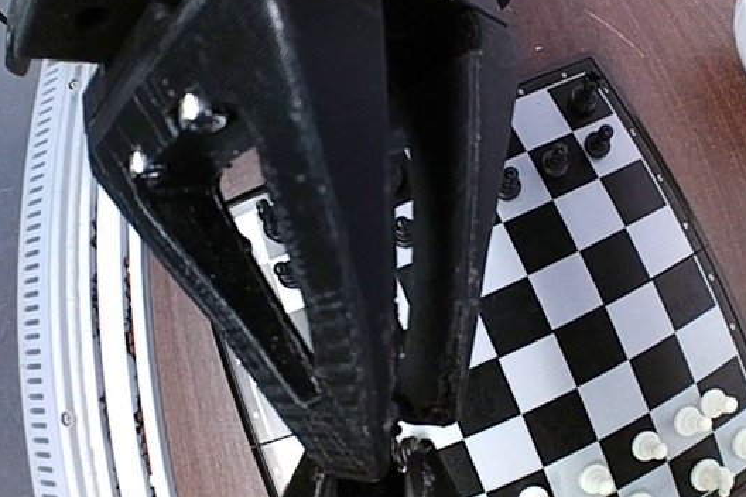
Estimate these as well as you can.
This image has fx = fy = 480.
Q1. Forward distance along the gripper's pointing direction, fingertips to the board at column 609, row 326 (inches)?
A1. 4.5 inches

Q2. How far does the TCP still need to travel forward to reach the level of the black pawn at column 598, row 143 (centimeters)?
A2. 17.8 centimeters

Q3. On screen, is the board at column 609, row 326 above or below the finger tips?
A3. Above

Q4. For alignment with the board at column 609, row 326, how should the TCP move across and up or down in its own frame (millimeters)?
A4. 125 millimeters to the right, 61 millimeters down

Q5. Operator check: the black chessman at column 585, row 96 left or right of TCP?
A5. Right

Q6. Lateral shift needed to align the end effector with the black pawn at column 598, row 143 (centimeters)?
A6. 12.9 centimeters to the right

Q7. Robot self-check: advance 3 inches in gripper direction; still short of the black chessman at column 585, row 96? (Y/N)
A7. Y

